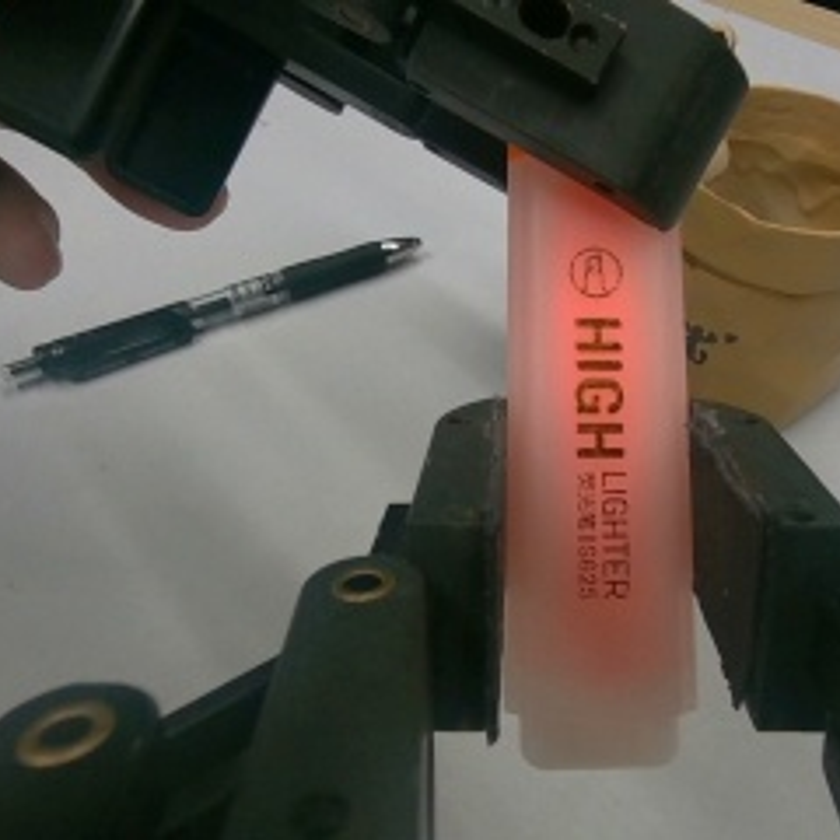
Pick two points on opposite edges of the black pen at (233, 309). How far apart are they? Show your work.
Actual span: about 14.8 cm
Endpoints: (8, 381), (418, 251)
Span in pixels = sqrt((418 - 8)^2 + (381 - 251)^2) = 430 px
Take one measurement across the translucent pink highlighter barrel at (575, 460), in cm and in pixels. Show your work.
Actual span: about 2.2 cm
Endpoints: (505, 460), (687, 460)
Span in pixels = 687 - 505 = 182 px
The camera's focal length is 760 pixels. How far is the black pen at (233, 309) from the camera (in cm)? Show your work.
Depth = focal length * actual span / span in pixels = 760 * 14.8 / 430 = 26.2 cm
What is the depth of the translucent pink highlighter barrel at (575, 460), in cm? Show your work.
Depth = focal length * actual span / span in pixels = 760 * 2.2 / 182 = 9.2 cm
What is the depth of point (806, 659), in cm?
7.6
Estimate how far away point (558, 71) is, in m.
0.073
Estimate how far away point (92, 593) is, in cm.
20.1
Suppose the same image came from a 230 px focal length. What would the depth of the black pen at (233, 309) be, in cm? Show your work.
Depth = focal length * actual span / span in pixels = 230 * 14.8 / 430 = 7.9 cm
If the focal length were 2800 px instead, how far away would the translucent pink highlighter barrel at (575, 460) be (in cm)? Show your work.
Depth = focal length * actual span / span in pixels = 2800 * 2.2 / 182 = 33.8 cm
